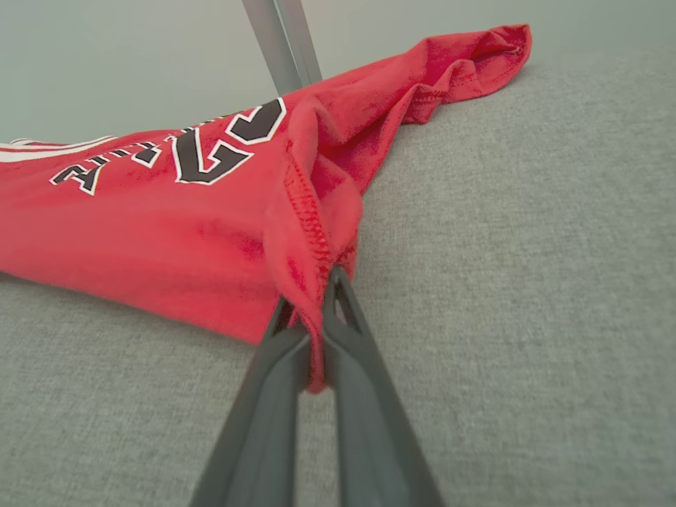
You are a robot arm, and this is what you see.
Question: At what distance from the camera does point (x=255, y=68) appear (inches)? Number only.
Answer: 21.9

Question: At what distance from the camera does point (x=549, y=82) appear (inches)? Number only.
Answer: 9.0

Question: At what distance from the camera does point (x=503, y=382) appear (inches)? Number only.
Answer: 4.7

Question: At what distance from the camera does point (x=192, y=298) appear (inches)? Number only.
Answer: 5.8

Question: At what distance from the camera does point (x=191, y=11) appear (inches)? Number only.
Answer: 19.6

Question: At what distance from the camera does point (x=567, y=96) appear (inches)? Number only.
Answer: 8.4

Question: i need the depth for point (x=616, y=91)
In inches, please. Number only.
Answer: 8.1

